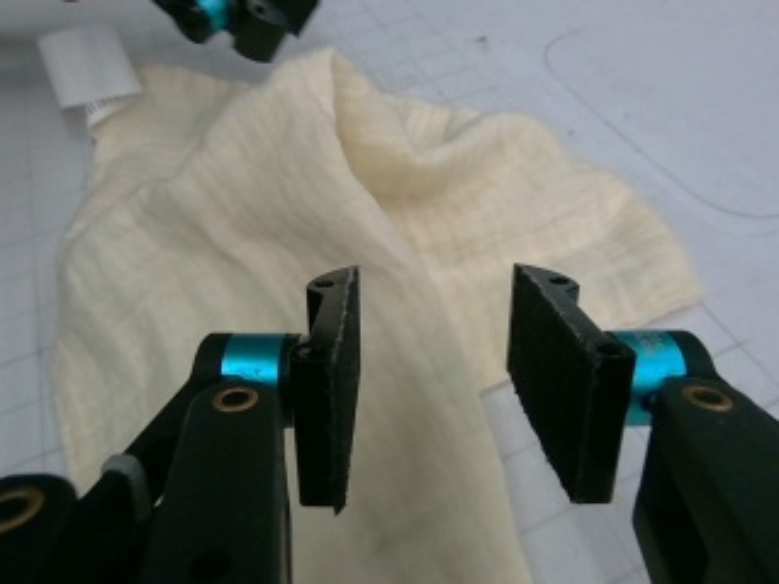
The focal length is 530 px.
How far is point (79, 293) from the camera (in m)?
0.187
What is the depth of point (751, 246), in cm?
19.1
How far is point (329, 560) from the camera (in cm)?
13.9
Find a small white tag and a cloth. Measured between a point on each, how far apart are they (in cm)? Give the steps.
Small white tag: at (93, 71), depth ~ 24.6 cm
Cloth: at (268, 242), depth ~ 17.8 cm
Gap across the image ~ 13.0 cm
Depth gap = 24.6 - 17.8 = 6.8 cm
Distance = sqrt(gap across the image**2 + depth gap**2) = sqrt(13.0**2 + 6.8**2) = 14.7 cm
